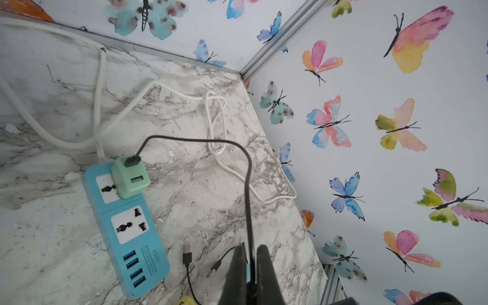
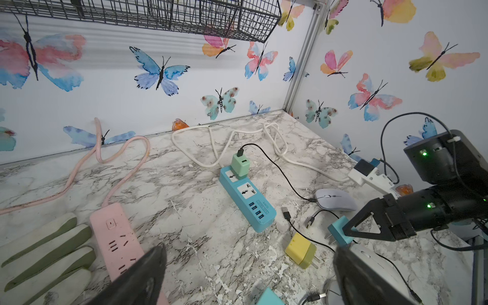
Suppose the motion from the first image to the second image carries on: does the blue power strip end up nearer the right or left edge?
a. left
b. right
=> b
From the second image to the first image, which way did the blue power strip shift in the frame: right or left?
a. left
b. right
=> a
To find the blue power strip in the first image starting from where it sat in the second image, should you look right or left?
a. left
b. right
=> a
